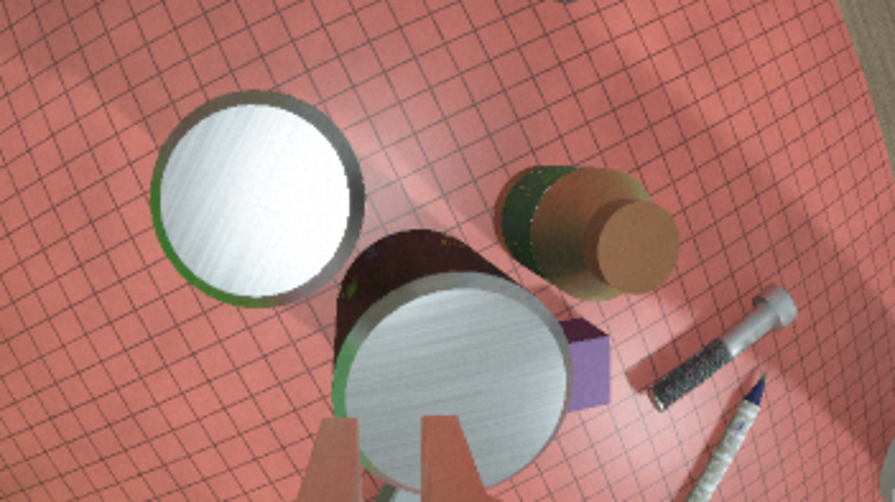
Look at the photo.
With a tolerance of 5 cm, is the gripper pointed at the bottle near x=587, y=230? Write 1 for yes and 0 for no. 0
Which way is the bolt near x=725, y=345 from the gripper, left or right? right
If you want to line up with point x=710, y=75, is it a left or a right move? right
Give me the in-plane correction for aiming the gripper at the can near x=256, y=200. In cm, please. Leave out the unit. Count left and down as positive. [+3.0, -4.0]
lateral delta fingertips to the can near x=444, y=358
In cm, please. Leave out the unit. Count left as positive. -1.6
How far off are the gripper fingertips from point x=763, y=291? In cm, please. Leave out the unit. 26.6
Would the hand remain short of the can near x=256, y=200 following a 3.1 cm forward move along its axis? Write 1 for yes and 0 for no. 1
